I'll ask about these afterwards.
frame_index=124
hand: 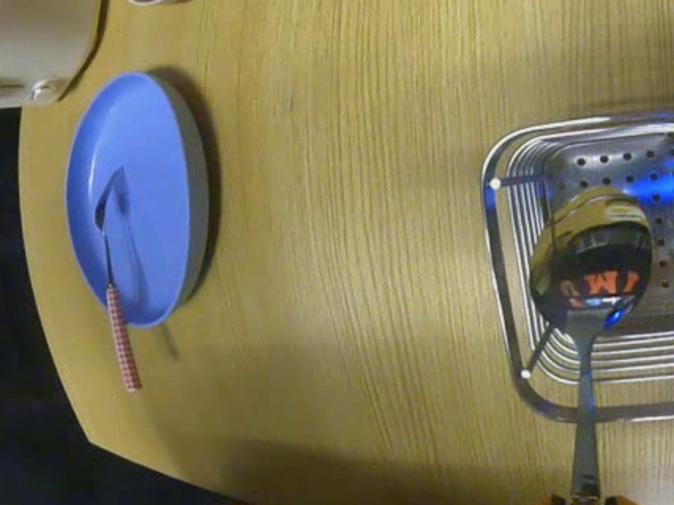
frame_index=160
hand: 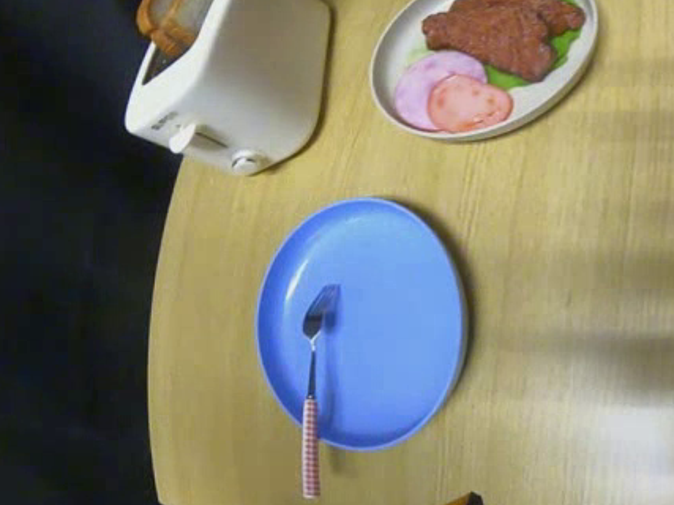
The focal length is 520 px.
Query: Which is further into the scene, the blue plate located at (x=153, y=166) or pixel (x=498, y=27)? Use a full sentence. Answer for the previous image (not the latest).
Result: Of the blue plate located at (x=153, y=166) and pixel (x=498, y=27), the camera is farther from the blue plate located at (x=153, y=166).
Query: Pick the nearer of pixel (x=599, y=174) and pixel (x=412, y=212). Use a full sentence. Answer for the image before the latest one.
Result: Of pixel (x=599, y=174) and pixel (x=412, y=212), the shallower in depth is pixel (x=599, y=174).
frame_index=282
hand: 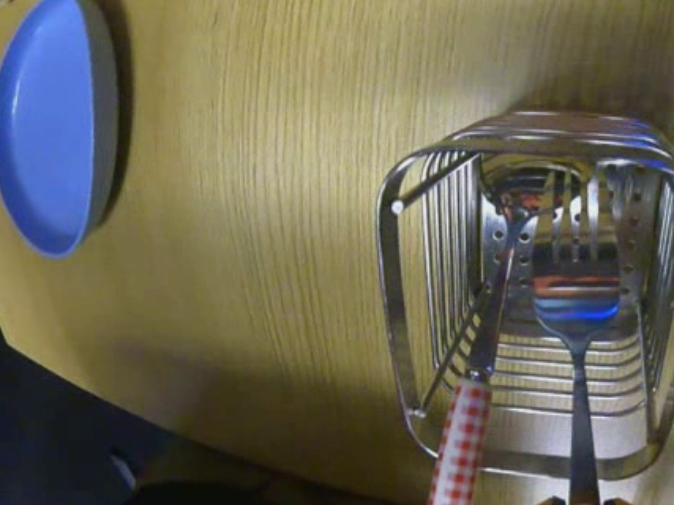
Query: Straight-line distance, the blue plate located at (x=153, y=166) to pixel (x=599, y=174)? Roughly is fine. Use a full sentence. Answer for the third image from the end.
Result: The distance from the blue plate located at (x=153, y=166) to pixel (x=599, y=174) is 33 centimetres.
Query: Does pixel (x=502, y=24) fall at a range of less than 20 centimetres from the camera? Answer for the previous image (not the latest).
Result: no
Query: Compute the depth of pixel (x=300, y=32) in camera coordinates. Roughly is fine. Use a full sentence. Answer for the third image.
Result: In camera coordinates, pixel (x=300, y=32) has a depth of 23 centimetres.
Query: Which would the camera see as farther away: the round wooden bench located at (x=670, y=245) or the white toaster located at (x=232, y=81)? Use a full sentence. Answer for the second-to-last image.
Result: Between the round wooden bench located at (x=670, y=245) and the white toaster located at (x=232, y=81), the one lying at greater depth is the white toaster.
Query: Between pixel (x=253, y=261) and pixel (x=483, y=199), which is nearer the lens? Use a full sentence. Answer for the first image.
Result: Comparing pixel (x=483, y=199) with pixel (x=253, y=261), the nearer to the camera is pixel (x=483, y=199).
